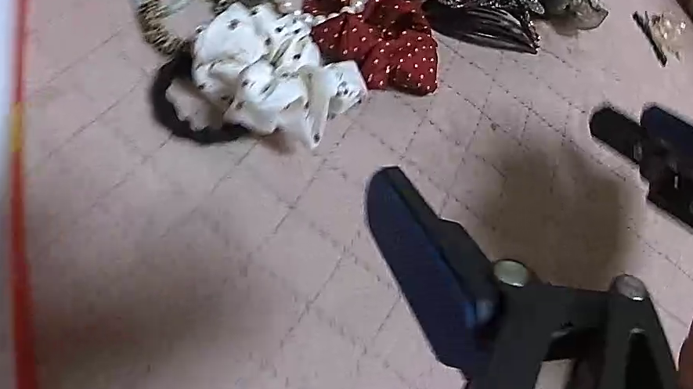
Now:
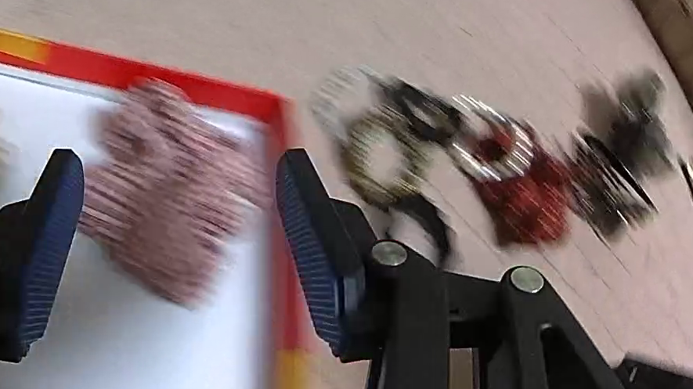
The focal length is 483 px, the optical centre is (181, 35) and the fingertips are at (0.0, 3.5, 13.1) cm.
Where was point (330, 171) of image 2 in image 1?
[129, 32]
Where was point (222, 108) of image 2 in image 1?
out of view
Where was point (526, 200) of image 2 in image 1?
[357, 41]
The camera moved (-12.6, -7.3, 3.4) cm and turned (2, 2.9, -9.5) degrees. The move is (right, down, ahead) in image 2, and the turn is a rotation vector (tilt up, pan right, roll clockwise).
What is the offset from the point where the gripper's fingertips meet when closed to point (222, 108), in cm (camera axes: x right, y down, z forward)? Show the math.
Same point in image 1: out of view, so can't triangulate
Depth by eye ≈ 23.4 cm
Right of the camera = (x - centre x) * depth / focal length = (222 - 181) * 23.4 / 483 = 2.0 cm
Down from the camera = (y - centre y) * depth / focal length = (108 - 35) * 23.4 / 483 = 3.5 cm
Offset = (right, down, depth) - fingertips = (2.0, 3.5, 23.4) - (0.0, 3.5, 13.1) = (2.0, 0.0, 10.3) cm
Between the fingers? no
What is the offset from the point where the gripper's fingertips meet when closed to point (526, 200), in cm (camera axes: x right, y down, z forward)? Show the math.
Same point in image 1: (357, 41)
Lens distortion: too large to triangulate
Depth by eye ≈ 22.1 cm
Right of the camera ≈ 20.6 cm
Down from the camera ≈ 9.8 cm
Offset = (right, down, depth) - fingertips = (20.6, 9.8, 22.1) - (0.0, 3.5, 13.1) = (20.6, 6.3, 9.0) cm
Between the fingers? no
